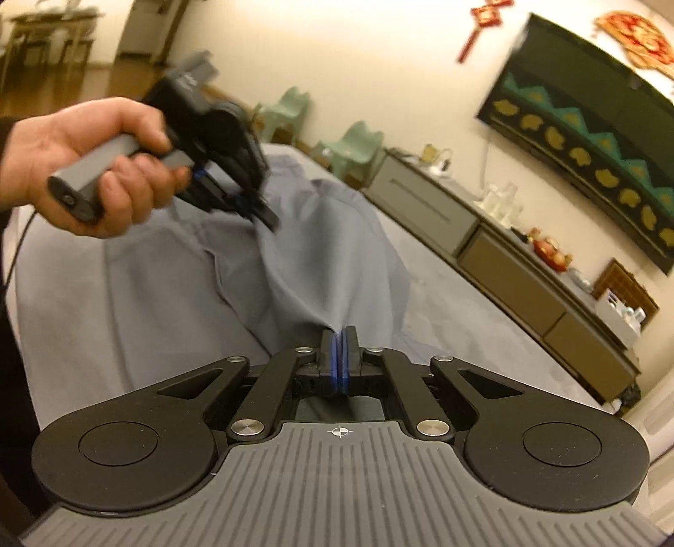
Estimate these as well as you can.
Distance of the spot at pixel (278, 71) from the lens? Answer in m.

2.167 m.

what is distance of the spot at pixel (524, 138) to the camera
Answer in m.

1.384 m.

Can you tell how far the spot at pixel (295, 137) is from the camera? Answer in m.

2.308 m.

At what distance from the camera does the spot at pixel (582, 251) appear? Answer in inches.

54.7 in.

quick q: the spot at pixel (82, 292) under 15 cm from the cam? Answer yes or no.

No.

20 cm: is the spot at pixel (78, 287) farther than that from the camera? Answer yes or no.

Yes.

